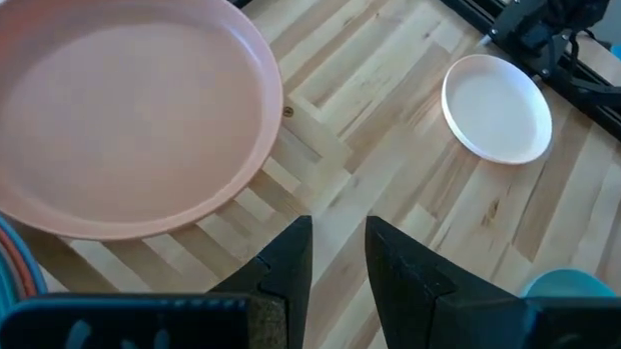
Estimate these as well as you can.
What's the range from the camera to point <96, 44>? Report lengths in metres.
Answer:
approx. 0.213 metres
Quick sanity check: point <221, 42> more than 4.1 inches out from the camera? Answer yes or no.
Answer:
yes
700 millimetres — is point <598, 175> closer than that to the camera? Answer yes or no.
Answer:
yes
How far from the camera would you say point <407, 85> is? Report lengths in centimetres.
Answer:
approx. 49.1 centimetres
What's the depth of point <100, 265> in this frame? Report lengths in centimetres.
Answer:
approx. 18.3 centimetres
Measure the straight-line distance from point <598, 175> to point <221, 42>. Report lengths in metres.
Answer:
approx. 0.607 metres
